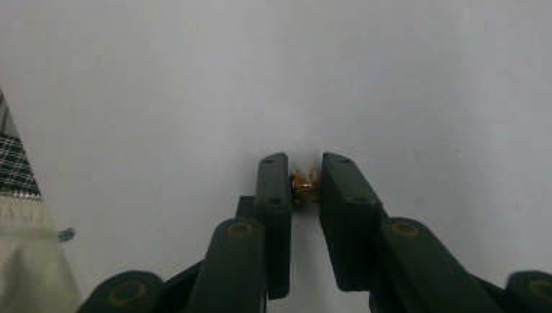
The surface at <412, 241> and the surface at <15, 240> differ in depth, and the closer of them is the surface at <412, 241>.
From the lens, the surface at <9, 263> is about 16 centimeters away.
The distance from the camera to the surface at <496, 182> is 11 centimeters.
